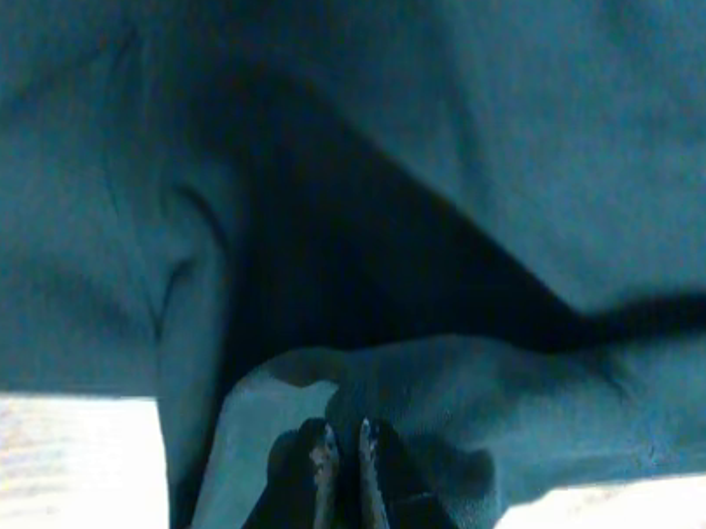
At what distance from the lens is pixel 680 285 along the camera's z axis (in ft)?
0.797

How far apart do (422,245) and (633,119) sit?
10.2 centimetres

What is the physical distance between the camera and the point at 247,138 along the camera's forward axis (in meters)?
0.205

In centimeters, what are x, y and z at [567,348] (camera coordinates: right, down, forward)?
(8.8, 3.5, 23.6)

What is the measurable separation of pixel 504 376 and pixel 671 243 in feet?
0.319

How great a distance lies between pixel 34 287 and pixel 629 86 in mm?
239

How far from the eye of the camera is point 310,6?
202mm

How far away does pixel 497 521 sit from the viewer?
23.2cm

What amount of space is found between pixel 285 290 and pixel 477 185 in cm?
8.5

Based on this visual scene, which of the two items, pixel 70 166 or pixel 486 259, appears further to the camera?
pixel 486 259

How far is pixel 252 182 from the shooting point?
8.14 inches

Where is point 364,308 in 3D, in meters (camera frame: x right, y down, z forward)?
(0.004, 0.017, 0.220)

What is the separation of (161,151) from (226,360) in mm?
78

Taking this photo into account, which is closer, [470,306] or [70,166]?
[70,166]

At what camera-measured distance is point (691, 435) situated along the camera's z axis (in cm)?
24.4

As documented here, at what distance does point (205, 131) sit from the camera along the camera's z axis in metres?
0.201

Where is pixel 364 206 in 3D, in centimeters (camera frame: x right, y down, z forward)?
(0.4, -2.2, 21.6)

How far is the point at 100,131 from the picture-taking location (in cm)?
19.3

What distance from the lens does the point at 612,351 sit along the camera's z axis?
235mm

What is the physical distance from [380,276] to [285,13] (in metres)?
0.103

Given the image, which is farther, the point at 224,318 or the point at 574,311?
the point at 574,311
